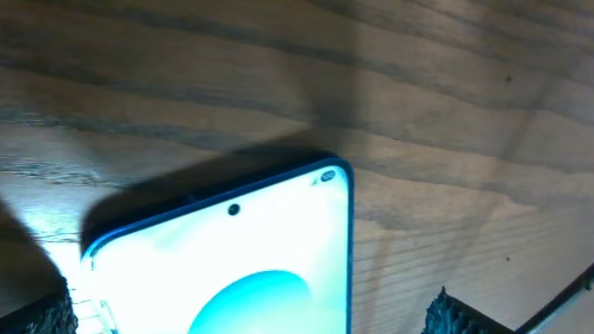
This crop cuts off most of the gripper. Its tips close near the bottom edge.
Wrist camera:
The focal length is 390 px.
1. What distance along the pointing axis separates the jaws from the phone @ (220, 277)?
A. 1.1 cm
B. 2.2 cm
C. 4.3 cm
A. 1.1 cm
